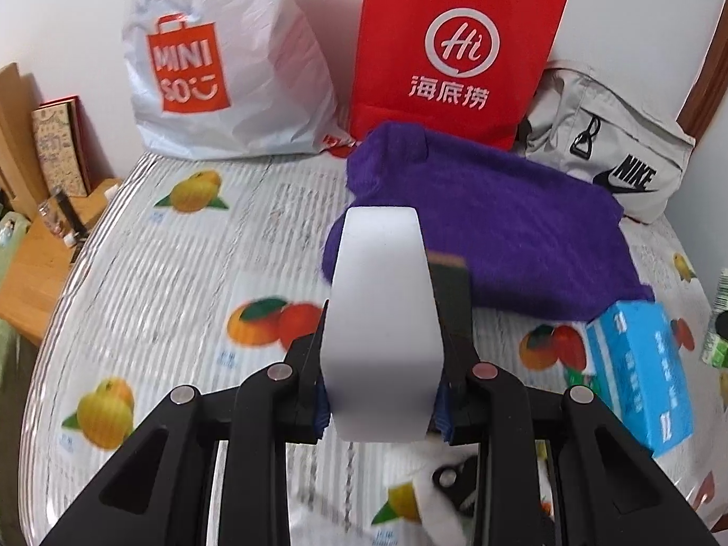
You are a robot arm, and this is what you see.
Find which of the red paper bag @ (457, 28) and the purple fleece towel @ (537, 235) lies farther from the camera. The purple fleece towel.
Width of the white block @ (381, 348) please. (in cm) Approximately 3.0cm.
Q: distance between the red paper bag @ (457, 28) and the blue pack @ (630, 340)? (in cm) Approximately 35.5cm.
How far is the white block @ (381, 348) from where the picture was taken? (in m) Approximately 0.075m.
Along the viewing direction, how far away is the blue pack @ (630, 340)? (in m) Approximately 0.211m.
